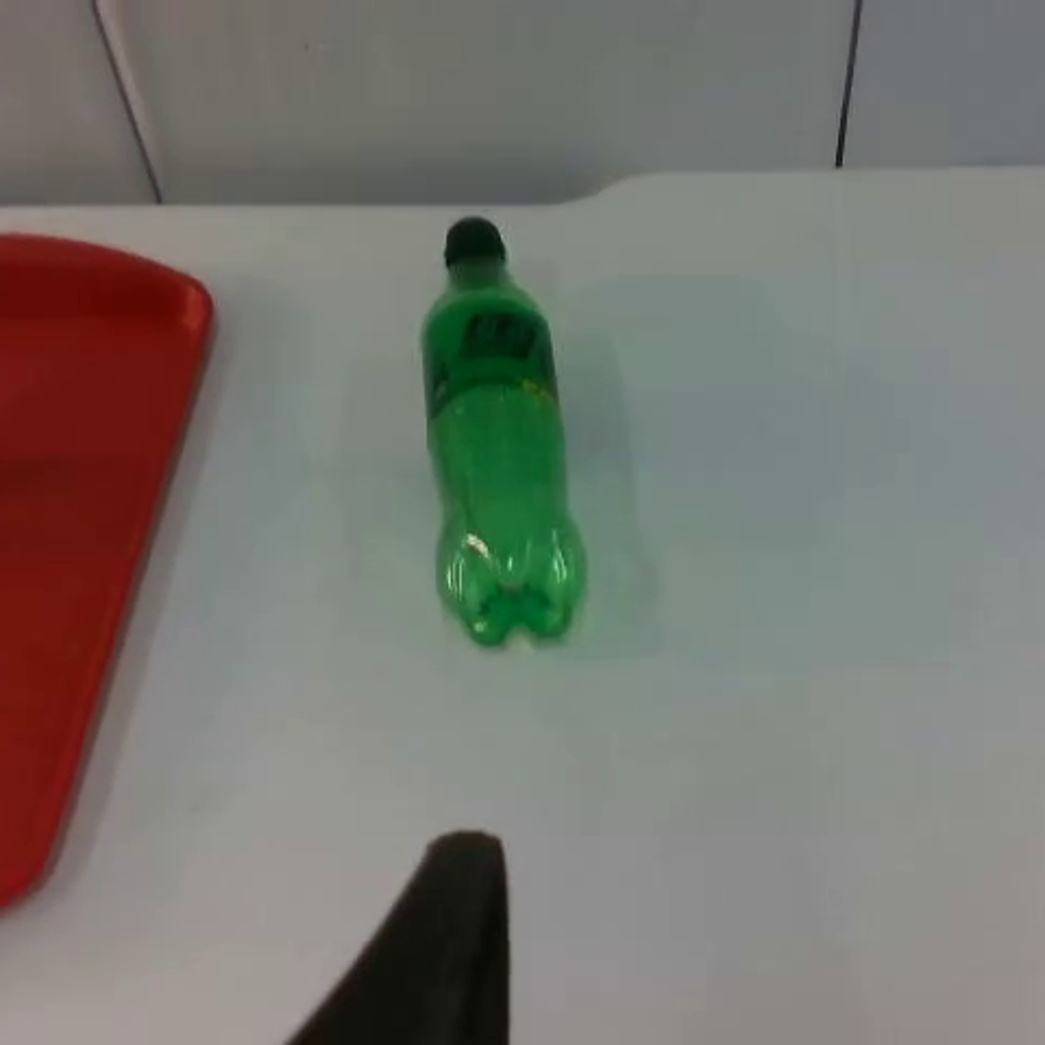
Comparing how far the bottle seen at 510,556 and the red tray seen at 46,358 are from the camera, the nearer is the bottle.
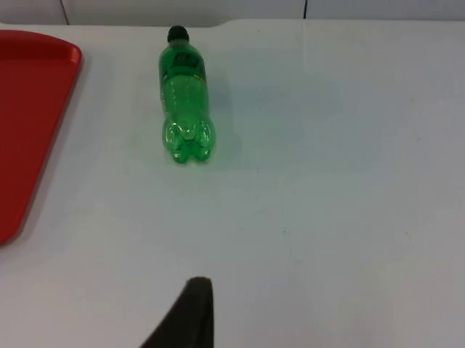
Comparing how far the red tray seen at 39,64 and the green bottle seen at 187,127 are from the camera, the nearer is the green bottle.
